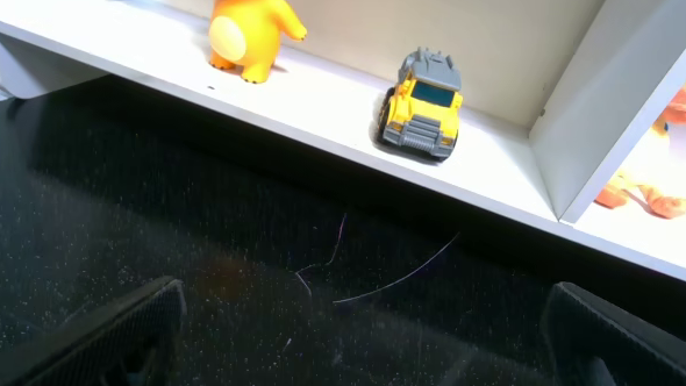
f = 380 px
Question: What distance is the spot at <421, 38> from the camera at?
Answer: ~42.9cm

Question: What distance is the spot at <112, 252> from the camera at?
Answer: ~28.0cm

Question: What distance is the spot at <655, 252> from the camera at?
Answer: ~29.6cm

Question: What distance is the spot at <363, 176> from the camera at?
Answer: ~45.5cm

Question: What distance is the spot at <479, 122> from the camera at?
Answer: ~42.9cm

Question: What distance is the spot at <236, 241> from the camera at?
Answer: ~32.1cm

